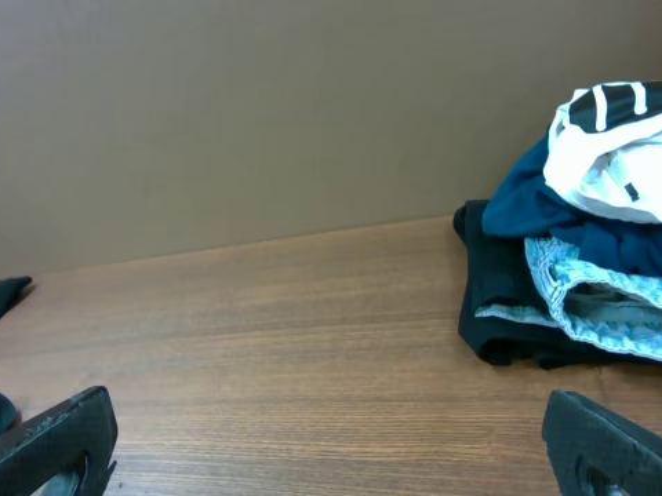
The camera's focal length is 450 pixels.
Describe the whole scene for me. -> A pile of crumpled fabric in white, black, dark blue and light blue sits on the right side of a wooden surface, in front of a plain wall. Two dark gripper fingers show at the lower corners, and parts of dark items are visible at the left edge. The middle of the surface is empty.
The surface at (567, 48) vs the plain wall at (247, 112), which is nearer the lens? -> the surface at (567, 48)
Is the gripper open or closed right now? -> The gripper is open, with its two dark fingers spread wide apart.
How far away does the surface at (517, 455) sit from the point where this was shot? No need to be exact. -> 11 in
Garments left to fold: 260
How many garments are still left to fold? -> There are 260 garments left to fold.
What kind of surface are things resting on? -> A brown wood-grain surface.
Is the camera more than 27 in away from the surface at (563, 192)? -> no
